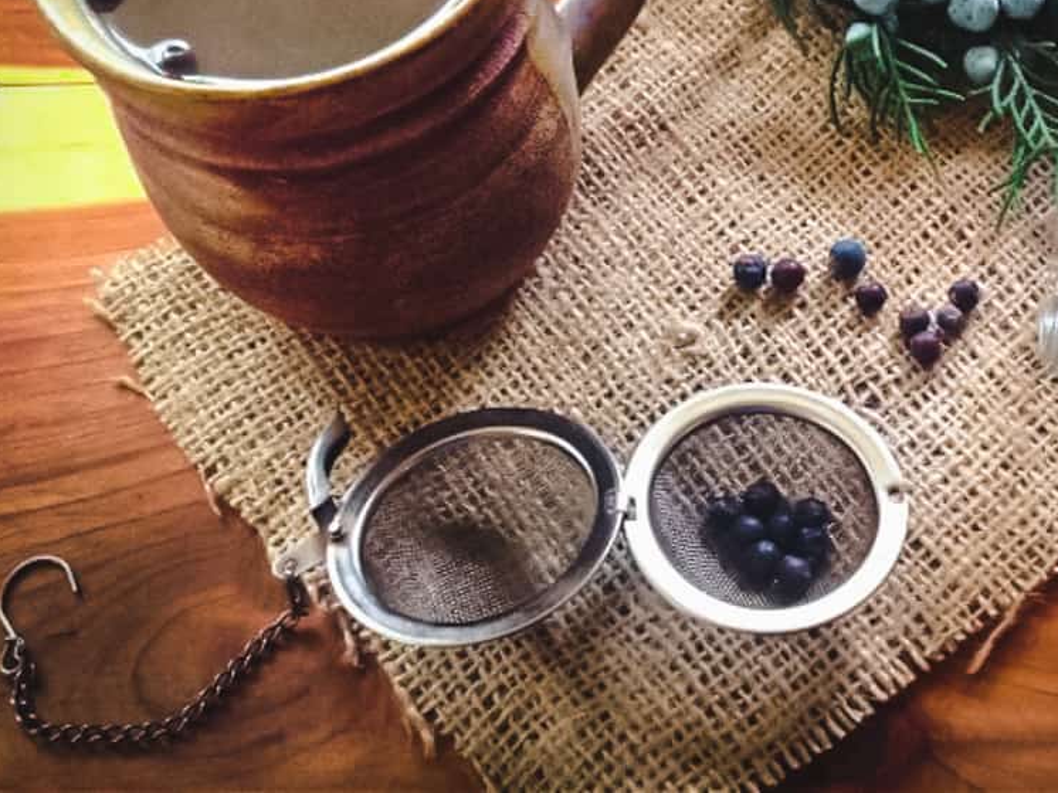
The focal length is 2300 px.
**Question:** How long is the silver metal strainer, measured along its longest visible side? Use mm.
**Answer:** At its longest, the silver metal strainer measures roughly 111 millimeters.

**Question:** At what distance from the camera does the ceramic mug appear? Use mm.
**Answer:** In this image, the depth of the ceramic mug is roughly 362 millimeters.

